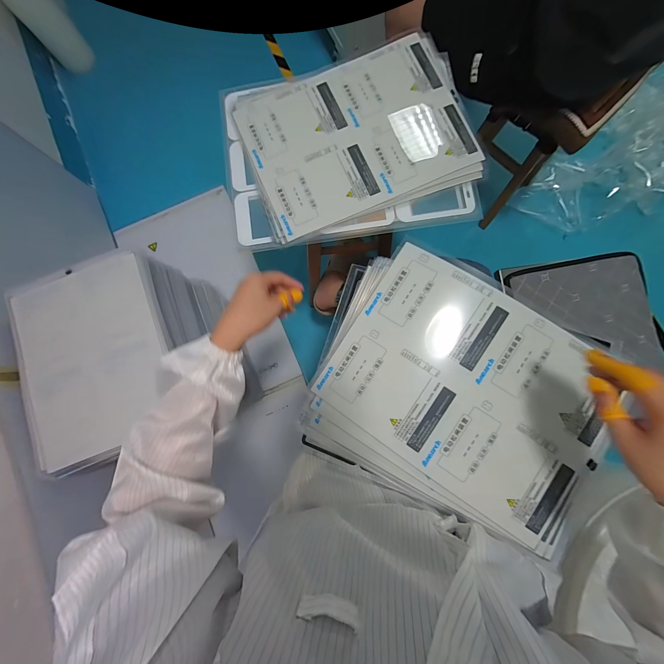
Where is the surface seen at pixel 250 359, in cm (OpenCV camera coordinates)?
(-31.1, 10.6, 107.3)

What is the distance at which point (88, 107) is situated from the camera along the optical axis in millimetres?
1392

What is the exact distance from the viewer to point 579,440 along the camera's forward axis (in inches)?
15.05

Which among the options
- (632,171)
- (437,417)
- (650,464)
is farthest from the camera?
(632,171)

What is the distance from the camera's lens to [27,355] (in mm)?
579

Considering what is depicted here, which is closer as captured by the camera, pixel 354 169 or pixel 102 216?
pixel 354 169

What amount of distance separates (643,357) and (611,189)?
2.861 feet

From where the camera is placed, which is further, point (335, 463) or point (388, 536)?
point (335, 463)

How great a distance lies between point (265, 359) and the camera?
3.527 feet

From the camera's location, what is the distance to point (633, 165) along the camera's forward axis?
3.299 feet

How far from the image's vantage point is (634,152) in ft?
3.285

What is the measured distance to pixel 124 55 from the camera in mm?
1413

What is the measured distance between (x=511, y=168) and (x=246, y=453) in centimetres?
129.5

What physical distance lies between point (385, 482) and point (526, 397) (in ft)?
0.756

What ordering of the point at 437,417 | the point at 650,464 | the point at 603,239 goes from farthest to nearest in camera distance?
the point at 603,239 > the point at 437,417 > the point at 650,464

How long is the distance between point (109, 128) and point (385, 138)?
172.5cm

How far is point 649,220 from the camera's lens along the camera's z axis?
1122 millimetres

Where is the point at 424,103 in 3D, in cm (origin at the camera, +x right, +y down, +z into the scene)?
(16.2, -39.9, 48.9)

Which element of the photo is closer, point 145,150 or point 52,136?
point 52,136

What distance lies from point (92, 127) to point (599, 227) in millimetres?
2321

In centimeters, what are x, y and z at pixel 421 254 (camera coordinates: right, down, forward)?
(13.7, -11.8, 42.6)

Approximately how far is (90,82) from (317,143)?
1.724 metres

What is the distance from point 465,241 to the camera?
1.120 m
